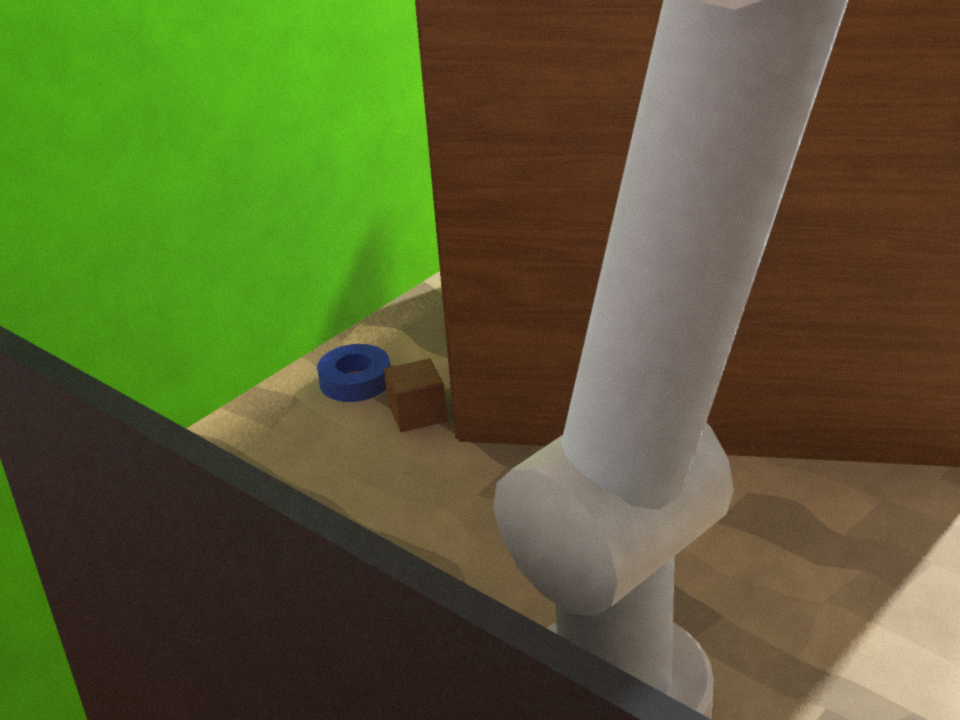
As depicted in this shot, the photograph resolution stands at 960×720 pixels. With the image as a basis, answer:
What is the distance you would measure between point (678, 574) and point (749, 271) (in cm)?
40.1

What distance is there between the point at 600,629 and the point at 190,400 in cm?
83.8

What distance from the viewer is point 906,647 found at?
35.22 inches

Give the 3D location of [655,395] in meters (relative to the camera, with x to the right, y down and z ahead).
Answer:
(0.087, 0.018, 0.659)

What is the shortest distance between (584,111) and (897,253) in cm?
24.6

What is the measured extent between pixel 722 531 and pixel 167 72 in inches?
28.74

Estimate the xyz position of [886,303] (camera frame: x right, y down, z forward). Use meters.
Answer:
(0.298, -0.041, 0.978)

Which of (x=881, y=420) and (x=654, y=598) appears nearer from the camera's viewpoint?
(x=654, y=598)

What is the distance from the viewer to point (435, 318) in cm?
128.1

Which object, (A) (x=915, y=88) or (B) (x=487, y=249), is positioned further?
(B) (x=487, y=249)

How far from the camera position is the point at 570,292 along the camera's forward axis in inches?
40.03

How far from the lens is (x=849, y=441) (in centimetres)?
105.1

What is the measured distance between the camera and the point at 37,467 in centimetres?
98.8

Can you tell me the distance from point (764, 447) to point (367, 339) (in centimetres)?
39.4

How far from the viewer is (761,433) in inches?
41.75

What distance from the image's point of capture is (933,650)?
2.923 ft

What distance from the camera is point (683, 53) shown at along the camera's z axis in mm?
541

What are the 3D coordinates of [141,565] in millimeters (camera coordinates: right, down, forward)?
(-239, 145, 942)

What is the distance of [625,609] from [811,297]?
330mm

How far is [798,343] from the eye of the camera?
3.310 ft

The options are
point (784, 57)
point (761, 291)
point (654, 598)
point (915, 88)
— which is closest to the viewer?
point (784, 57)

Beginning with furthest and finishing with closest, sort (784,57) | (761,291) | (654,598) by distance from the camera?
(761,291) > (654,598) > (784,57)

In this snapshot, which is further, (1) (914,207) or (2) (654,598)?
(1) (914,207)
